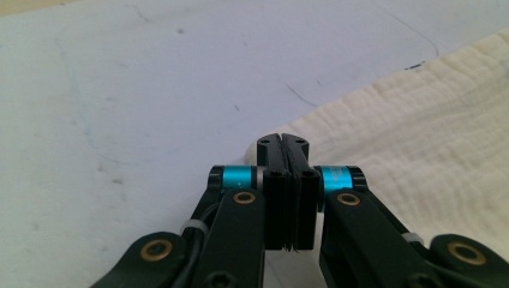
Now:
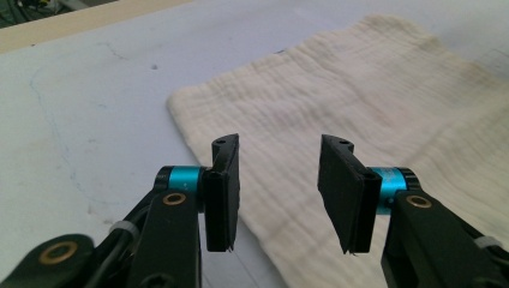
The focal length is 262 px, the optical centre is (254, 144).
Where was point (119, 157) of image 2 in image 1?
[135, 118]
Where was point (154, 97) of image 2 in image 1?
[177, 61]
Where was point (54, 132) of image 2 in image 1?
[73, 88]
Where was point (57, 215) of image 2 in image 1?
[67, 169]
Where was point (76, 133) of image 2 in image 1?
[94, 91]
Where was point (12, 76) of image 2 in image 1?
[39, 31]
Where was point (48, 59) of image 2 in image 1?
[75, 18]
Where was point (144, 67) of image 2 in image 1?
[170, 31]
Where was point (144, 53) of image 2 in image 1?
[171, 17]
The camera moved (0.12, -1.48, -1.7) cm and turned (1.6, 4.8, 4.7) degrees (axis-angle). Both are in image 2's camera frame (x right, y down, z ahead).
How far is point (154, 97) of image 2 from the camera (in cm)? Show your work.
Same point in image 1: (177, 61)
Lens distortion: small
With the camera's turn undone = (177, 61) rotated by (-1.6, -4.8, -4.7) degrees = (147, 74)
Parallax in y = 74 − 97 = -23 px
Pixels from centre = 74 − 144 = -70 px
Depth = (focal length × move down − pixels from centre × move ahead) / parallax = (262 × (-1.48) − (-70) × (-1.7)) / (-23) = (-387.76 − 119) / (-23) = -506.76 / (-23) = 22.0 cm
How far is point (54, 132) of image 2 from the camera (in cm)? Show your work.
Same point in image 1: (73, 88)
Lens distortion: small
With the camera's turn undone = (73, 88) rotated by (-1.6, -4.8, -4.7) degrees = (36, 109)
Parallax in y = 109 − 132 = -23 px
Pixels from centre = 109 − 144 = -35 px
Depth = (focal length × move down − pixels from centre × move ahead) / parallax = (262 × (-1.48) − (-35) × (-1.7)) / (-23) = (-387.76 − 59.5) / (-23) = -447.26 / (-23) = 19.4 cm
